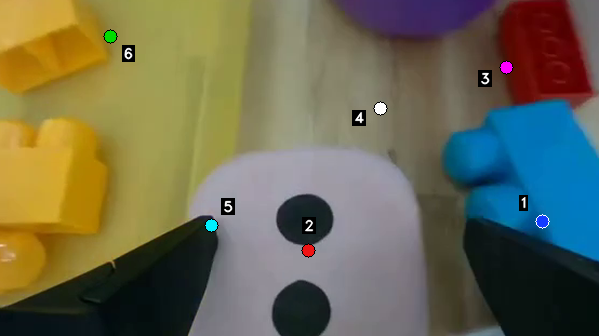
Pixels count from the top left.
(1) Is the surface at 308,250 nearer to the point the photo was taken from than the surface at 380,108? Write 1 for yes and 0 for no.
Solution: 1
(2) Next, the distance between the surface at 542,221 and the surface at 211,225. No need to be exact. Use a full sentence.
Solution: The direct distance between the surface at 542,221 and the surface at 211,225 works out to 13 cm.
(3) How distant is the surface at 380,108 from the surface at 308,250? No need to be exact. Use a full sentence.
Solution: The segment joining the surface at 308,250 and the surface at 380,108 has a length of 13 cm.
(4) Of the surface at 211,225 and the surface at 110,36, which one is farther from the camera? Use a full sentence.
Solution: When the surface at 110,36 and the surface at 211,225 are compared by camera distance, the farther is the surface at 110,36.
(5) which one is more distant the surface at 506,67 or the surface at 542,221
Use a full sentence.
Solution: Of the surface at 506,67 and the surface at 542,221, the more distant from the viewpoint is the surface at 506,67.
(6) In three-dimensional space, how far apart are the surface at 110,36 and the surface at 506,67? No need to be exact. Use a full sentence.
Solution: The straight-line distance between the surface at 110,36 and the surface at 506,67 is 25 cm.
